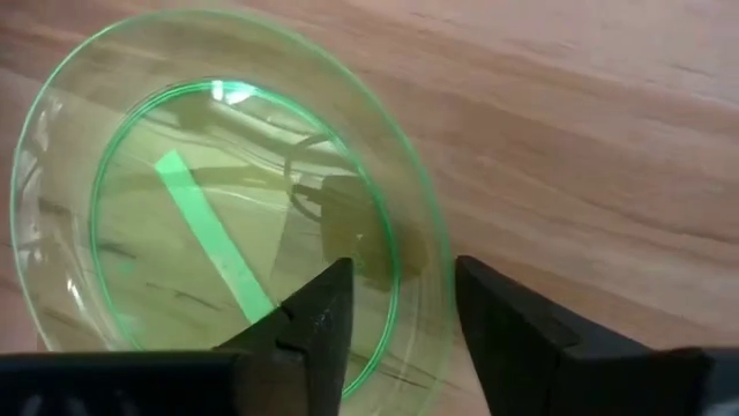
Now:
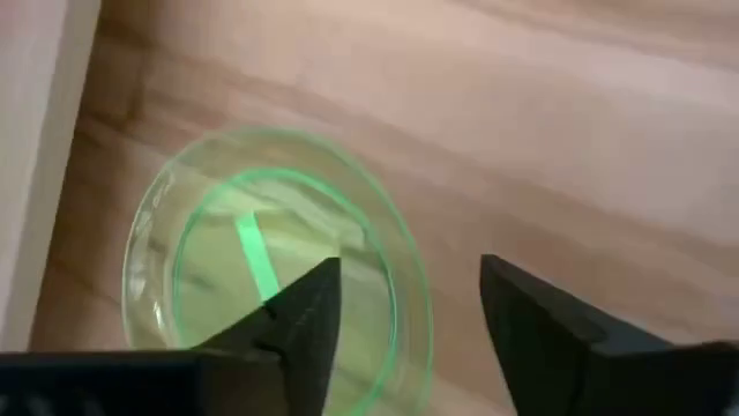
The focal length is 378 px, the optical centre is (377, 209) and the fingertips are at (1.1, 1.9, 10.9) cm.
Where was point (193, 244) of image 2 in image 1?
[106, 204]
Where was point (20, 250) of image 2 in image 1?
out of view
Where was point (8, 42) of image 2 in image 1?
out of view
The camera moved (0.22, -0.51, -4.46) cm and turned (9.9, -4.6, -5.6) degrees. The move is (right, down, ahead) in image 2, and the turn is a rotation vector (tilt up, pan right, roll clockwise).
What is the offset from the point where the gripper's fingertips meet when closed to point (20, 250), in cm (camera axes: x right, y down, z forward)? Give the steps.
Same point in image 1: out of view, so can't triangulate
Estimated depth ≈ 16.7 cm
Right of the camera ≈ -16.1 cm
Down from the camera ≈ 1.8 cm
Offset = (right, down, depth) - fingertips = (-16.1, 1.8, 16.7) - (1.1, 1.9, 10.9) = (-17.2, -0.1, 5.8) cm
If I closed now, would that point be between the fingertips? no
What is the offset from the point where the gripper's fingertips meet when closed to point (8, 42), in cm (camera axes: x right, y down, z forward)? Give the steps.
Same point in image 1: out of view, so can't triangulate
Estimated depth ≈ 16.2 cm
Right of the camera ≈ -16.0 cm
Down from the camera ≈ -7.2 cm
Offset = (right, down, depth) - fingertips = (-16.0, -7.2, 16.2) - (1.1, 1.9, 10.9) = (-17.1, -9.1, 5.3) cm
If I closed now, would that point be between the fingertips? no
